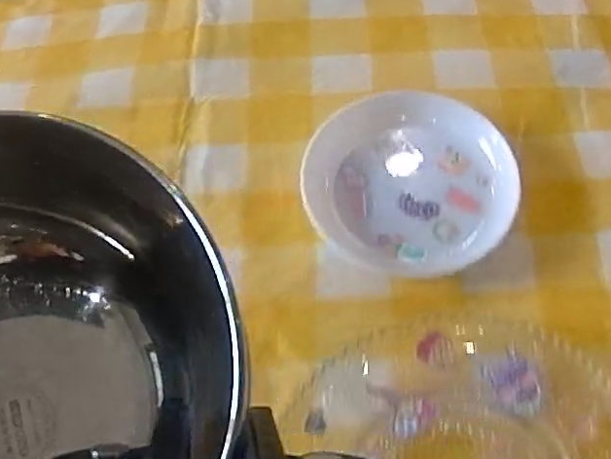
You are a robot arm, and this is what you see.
(1) Give the 3D distance separating the small white dish located at x=411, y=184 and the plate located at x=437, y=400. Report lengths in cm.
Solution: 10.3 centimeters
(2) What's the minimum gripper opening that fits around the small white dish located at x=411, y=184? Report lengths in cm.
Solution: 9.9 centimeters
(3) Where along the depth axis is the steel bowl, counting from the camera? Report lengths in cm.
Solution: 16.2 centimeters
